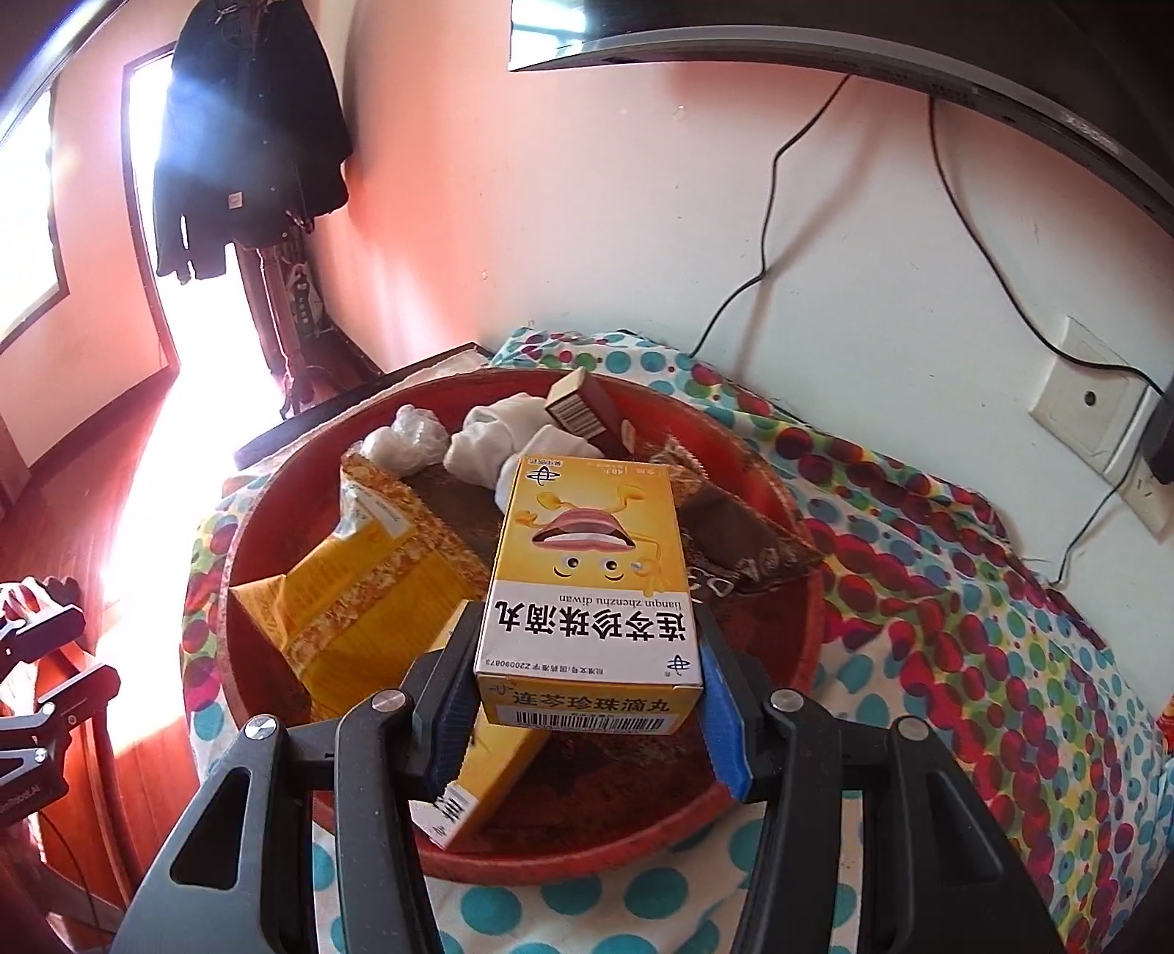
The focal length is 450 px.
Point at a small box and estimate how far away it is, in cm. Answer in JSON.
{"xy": [588, 634], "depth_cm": 9.8}
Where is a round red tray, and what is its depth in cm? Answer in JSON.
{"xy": [596, 803], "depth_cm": 15.8}
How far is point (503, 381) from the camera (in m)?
0.330
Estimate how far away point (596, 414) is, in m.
0.275
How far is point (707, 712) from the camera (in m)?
0.088
